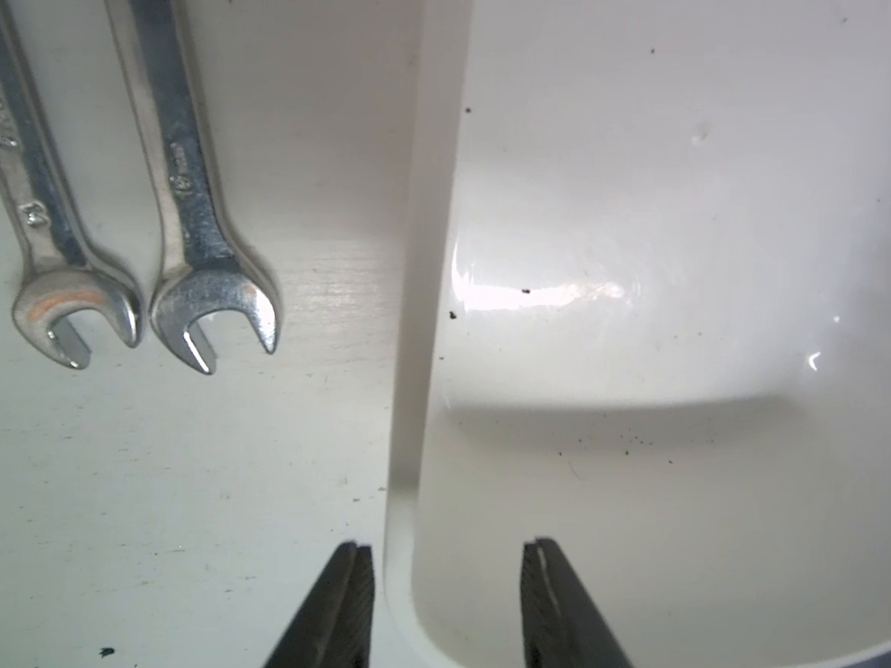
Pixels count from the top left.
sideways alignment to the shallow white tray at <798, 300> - Right 4in
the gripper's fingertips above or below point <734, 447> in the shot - Below
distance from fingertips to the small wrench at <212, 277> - 4in
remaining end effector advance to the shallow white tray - 3in
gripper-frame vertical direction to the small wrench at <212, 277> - Up
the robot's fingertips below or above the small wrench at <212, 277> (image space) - Below
